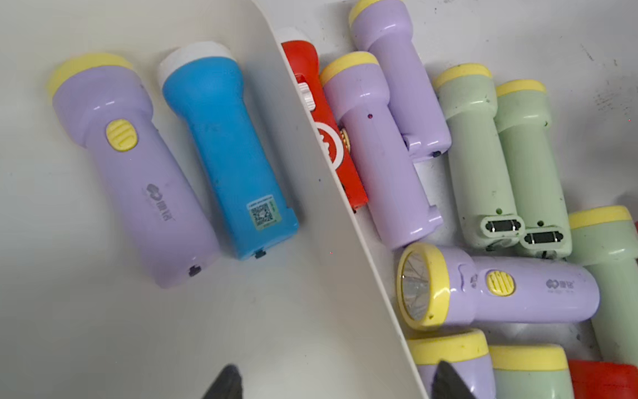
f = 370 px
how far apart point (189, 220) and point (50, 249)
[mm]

That's roughly 81 mm.

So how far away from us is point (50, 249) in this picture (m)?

Point (50, 249) sits about 0.206 m away.

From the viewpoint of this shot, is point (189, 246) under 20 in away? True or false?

true

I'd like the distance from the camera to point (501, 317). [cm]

Looks like 21.6 cm.

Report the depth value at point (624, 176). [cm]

Estimated at 31.5 cm.

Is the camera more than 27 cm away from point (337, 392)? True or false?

false

